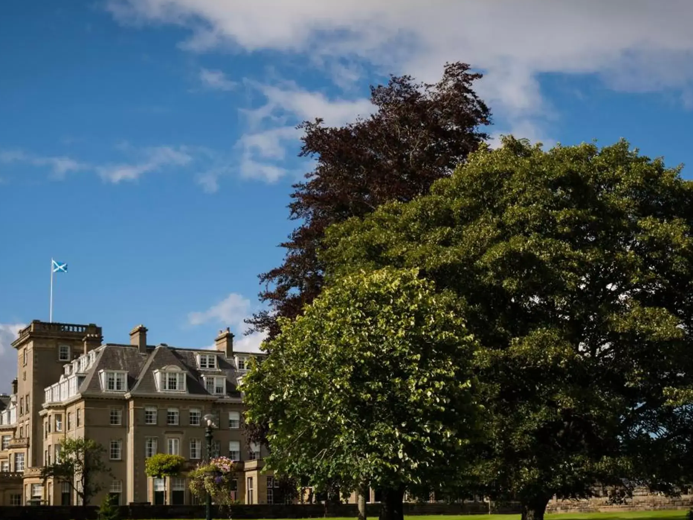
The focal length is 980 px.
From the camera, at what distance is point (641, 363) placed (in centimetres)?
3480

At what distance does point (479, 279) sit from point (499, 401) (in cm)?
455

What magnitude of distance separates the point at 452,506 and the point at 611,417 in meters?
41.5

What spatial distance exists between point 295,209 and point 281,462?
1807cm

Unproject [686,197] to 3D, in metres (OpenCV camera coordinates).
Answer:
(13.20, -2.44, 37.62)

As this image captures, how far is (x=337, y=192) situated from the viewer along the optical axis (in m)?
46.9

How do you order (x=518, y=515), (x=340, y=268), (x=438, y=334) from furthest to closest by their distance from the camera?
(x=518, y=515)
(x=340, y=268)
(x=438, y=334)

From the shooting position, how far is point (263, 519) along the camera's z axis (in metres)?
65.1

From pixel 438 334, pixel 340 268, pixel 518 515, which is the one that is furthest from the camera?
pixel 518 515

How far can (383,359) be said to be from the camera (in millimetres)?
32360

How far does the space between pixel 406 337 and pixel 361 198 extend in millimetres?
16072

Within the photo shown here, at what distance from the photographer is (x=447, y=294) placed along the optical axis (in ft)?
116

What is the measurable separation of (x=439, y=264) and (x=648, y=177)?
888cm

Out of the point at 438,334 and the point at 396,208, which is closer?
the point at 438,334

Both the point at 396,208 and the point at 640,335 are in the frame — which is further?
the point at 396,208

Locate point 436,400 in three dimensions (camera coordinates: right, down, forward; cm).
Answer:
(289, 453, 3132)

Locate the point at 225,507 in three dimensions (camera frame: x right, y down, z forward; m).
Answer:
(-7.83, 16.07, 63.27)

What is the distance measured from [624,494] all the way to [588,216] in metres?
10.5

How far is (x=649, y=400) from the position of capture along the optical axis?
116 feet

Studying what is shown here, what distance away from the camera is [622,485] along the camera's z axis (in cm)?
3570

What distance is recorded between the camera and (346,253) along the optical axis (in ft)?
131

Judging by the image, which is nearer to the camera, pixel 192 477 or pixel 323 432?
pixel 323 432

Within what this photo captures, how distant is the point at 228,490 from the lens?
162 ft
